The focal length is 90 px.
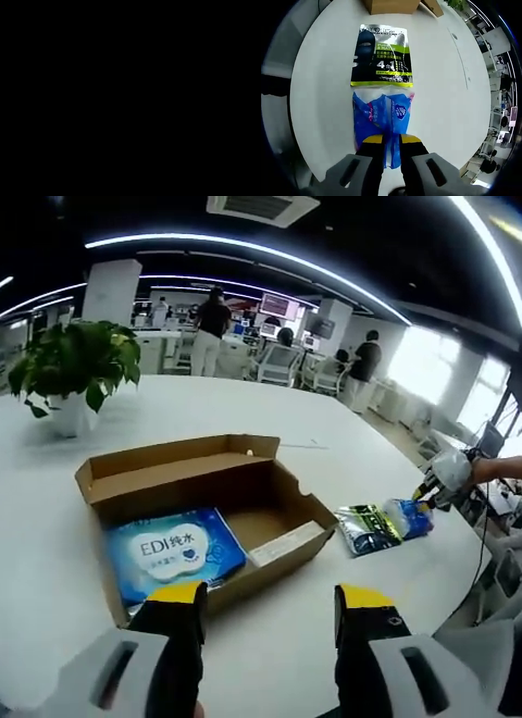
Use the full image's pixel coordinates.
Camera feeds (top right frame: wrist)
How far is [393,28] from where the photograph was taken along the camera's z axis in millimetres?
174

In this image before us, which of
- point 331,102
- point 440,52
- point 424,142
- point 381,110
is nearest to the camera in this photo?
point 381,110

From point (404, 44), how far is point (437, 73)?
0.358ft

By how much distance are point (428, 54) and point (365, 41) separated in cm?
15.9

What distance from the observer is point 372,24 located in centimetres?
16.3

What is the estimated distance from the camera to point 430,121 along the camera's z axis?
0.18 meters

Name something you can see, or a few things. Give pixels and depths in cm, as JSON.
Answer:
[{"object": "counter", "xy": [322, 81], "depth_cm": 13.3}, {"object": "blue tissue pack", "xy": [383, 118], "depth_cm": 11.1}]

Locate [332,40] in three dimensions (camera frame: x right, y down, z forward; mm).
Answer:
(-147, -139, 139)

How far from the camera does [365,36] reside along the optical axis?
156 millimetres

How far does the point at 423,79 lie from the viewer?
182 millimetres

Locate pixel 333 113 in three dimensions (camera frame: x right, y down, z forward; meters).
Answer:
(-0.114, 0.033, 0.136)

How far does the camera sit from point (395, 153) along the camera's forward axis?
4.05 inches

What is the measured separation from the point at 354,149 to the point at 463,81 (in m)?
0.37

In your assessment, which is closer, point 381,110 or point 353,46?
point 381,110

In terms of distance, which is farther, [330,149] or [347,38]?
[347,38]

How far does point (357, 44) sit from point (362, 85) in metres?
0.10

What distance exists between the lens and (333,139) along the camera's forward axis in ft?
0.43

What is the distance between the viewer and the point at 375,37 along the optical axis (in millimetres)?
160
